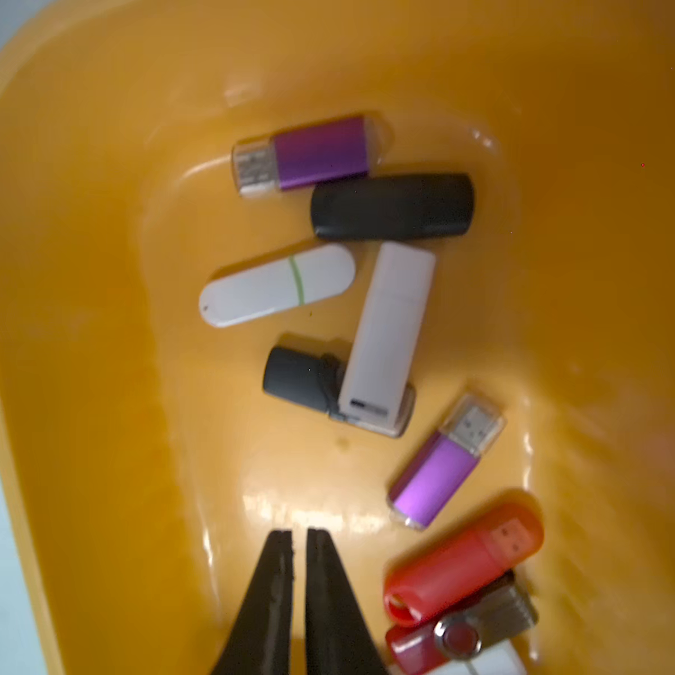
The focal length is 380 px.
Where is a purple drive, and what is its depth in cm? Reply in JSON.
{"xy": [431, 479], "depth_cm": 13.6}
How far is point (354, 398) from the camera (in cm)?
13.4
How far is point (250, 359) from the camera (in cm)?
14.8
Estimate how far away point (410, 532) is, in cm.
14.9
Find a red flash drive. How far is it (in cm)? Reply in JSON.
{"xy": [499, 540], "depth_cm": 13.5}
